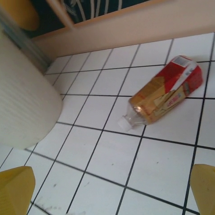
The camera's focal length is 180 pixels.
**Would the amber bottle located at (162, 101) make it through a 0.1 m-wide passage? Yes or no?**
Yes

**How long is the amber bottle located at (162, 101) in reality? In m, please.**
0.179 m

